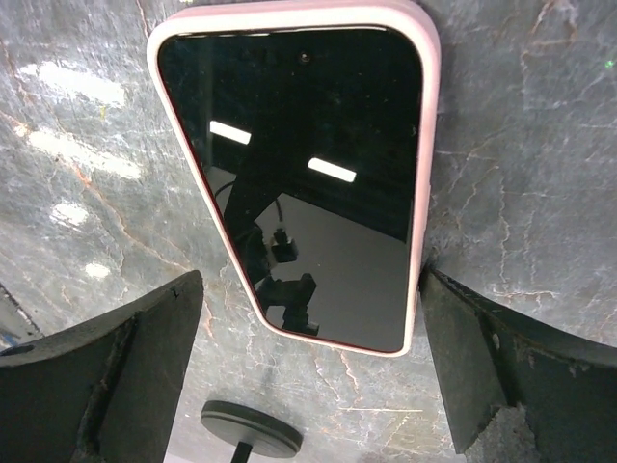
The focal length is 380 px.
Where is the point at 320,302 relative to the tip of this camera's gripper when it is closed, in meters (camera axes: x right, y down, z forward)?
(0.004, 0.012, 0.015)

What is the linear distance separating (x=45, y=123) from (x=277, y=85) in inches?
4.29

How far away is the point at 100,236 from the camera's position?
0.200 meters

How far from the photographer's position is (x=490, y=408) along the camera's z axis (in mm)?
90

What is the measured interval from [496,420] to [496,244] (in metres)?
0.061

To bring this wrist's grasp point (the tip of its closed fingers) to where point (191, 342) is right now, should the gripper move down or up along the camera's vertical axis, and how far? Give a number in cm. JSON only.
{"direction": "down", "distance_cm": 2.2}

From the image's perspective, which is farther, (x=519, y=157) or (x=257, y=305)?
(x=257, y=305)

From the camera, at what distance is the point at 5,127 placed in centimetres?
15.5

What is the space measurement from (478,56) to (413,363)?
6.45 inches

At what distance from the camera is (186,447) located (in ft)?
2.154

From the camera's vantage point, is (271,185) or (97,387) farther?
(271,185)

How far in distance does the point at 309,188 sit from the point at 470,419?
7.9 cm

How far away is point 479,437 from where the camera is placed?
0.096 m

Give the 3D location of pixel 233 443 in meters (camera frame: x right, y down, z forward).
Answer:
(-0.087, 0.227, 0.405)

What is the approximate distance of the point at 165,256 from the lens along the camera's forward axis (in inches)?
7.69

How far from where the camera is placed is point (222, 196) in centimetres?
13.1

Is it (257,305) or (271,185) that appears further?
(257,305)

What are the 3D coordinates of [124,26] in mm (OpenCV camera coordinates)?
(-54, -59, 107)

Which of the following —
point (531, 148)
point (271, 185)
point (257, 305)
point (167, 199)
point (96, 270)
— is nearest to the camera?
point (531, 148)

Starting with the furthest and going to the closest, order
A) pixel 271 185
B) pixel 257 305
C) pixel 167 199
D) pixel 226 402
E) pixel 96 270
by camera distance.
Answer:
pixel 226 402, pixel 96 270, pixel 257 305, pixel 167 199, pixel 271 185

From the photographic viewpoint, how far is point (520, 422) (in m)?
0.077

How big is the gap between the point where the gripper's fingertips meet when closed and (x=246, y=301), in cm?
7.0

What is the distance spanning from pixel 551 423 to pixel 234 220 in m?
0.109

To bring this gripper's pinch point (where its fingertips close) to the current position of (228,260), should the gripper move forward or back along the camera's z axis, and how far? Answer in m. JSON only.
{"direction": "forward", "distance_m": 0.033}

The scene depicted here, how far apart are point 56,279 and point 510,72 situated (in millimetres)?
292

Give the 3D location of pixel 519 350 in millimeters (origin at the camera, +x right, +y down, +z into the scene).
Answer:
(43, 25, 79)

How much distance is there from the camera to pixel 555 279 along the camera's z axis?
132 millimetres
